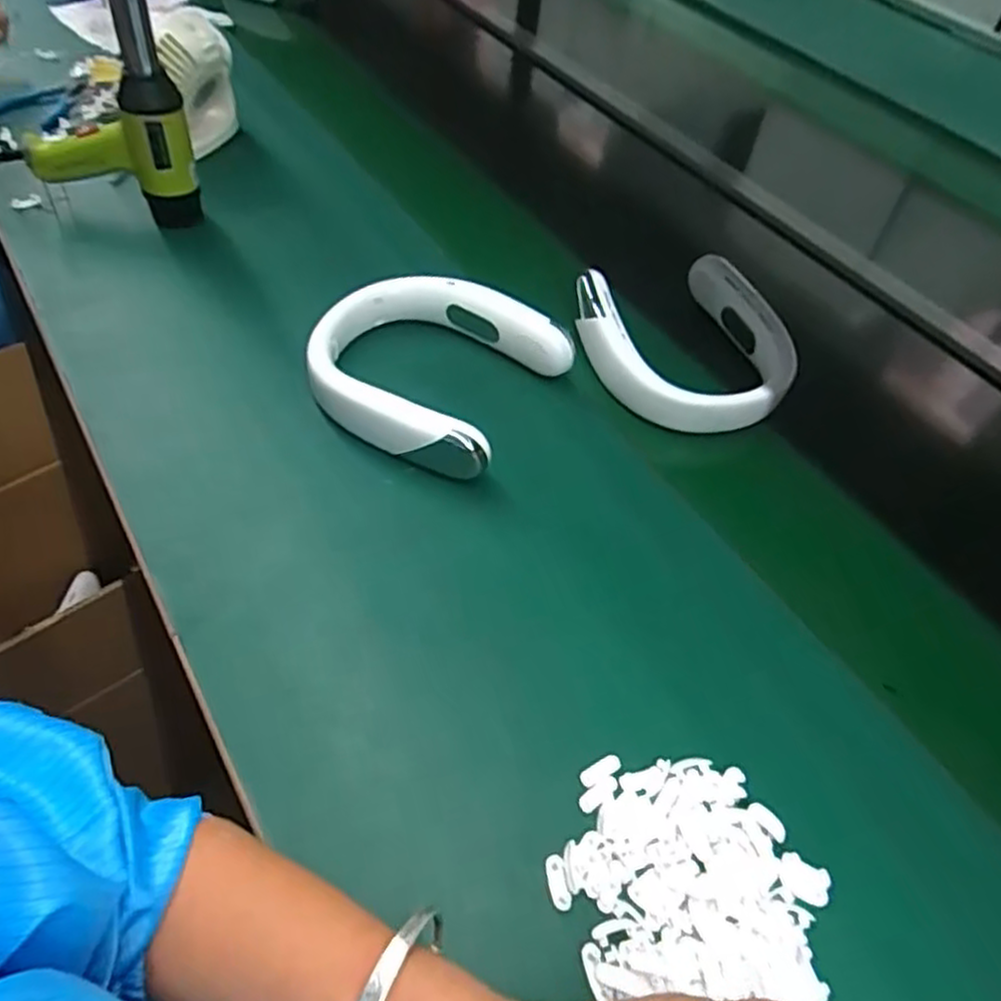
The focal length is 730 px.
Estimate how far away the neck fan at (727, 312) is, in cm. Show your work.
Opposite edges: (581, 344), (793, 344)
Real size ≈ 20.4 cm
Size in pixels = 793 - 581 = 212 px
Distance from the camera = focal length × real size / size in pixels = 730 × 20.4 / 212 = 70.2 cm
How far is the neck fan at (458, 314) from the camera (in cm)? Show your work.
Opposite edges: (307, 372), (573, 346)
Real size ≈ 23.1 cm
Size in pixels = √((573 - 307)² + (372 - 346)²) = 267 px
Distance from the camera = focal length × real size / size in pixels = 730 × 23.1 / 267 = 63.2 cm
